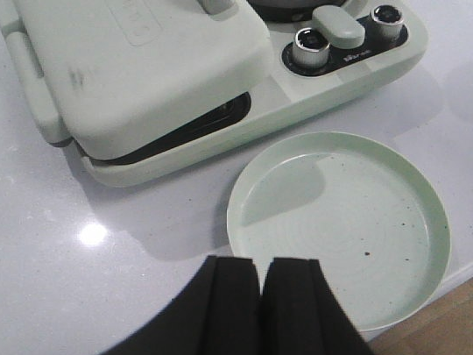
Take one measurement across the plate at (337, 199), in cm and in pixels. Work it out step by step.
Physical span ≈ 18.3 cm
Edges: (243, 171), (442, 275)
Apparent span = √((442 − 243)² + (275 − 171)²) = 225 px
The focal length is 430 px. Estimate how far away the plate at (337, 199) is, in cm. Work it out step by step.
Distance from the camera = focal length × physical span / apparent span = 430 × 18.3 / 225 = 35.0 cm
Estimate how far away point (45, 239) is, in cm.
36.0
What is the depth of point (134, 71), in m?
0.311
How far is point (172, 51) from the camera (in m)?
0.315
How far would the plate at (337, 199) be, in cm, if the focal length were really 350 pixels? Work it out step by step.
Distance from the camera = focal length × physical span / apparent span = 350 × 18.3 / 225 = 28.5 cm
